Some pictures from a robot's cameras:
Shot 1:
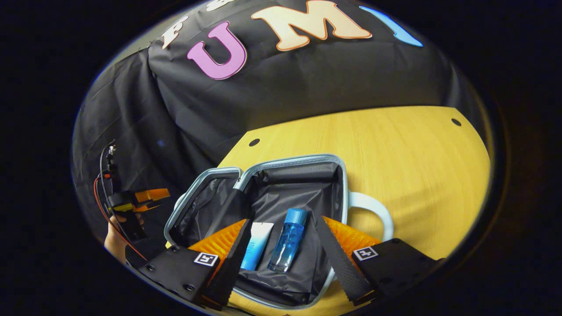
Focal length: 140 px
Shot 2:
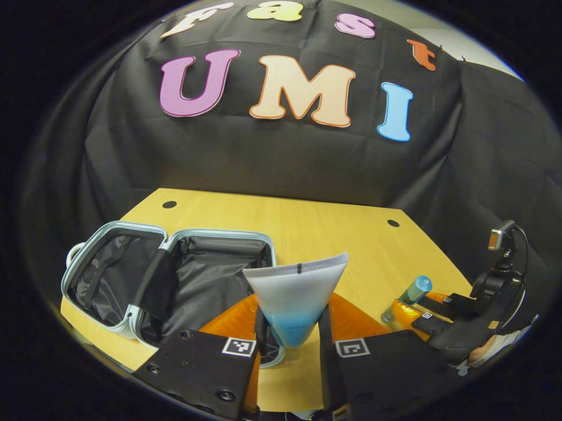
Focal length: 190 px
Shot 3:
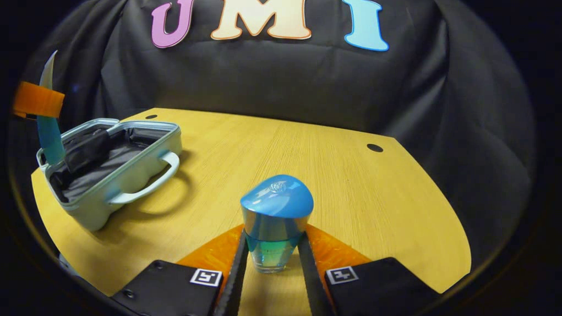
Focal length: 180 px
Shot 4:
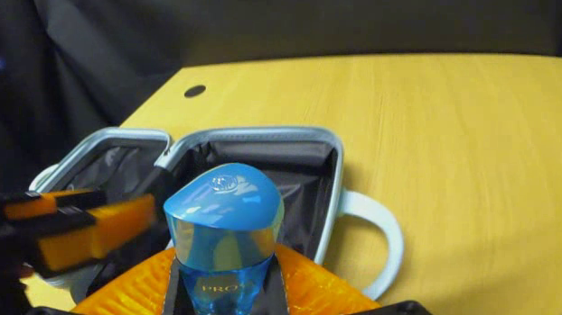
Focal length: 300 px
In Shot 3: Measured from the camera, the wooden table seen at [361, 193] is 30.4 centimeters away.
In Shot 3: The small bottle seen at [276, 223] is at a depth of 9.5 centimeters.
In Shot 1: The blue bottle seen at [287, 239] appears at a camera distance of 19.1 centimeters.
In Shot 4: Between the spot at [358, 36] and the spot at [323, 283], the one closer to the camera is the spot at [323, 283].
